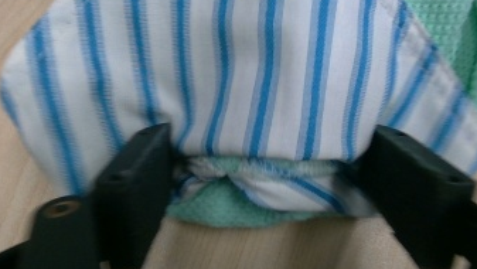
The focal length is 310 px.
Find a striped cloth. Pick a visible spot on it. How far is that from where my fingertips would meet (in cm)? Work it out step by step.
Where the fingertips would meet: pixel (268, 143), depth: about 11.2 cm
Striped cloth: pixel (268, 51), depth: about 8.1 cm
Forward = object depth - fingertip depth = 8.1 - 11.2 = -3.1 cm
Right of the fingertips: about -0.3 cm
Down from the fingertips: about -2.6 cm
Distance = sqrt(forward^2 + right^2 + down^2) = sqrt((-3.1)^2 + (-0.3)^2 + (-2.6)^2) = 4.1 cm
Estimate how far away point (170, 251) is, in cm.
10.4
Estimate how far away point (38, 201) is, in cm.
10.6
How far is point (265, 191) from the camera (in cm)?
8.7
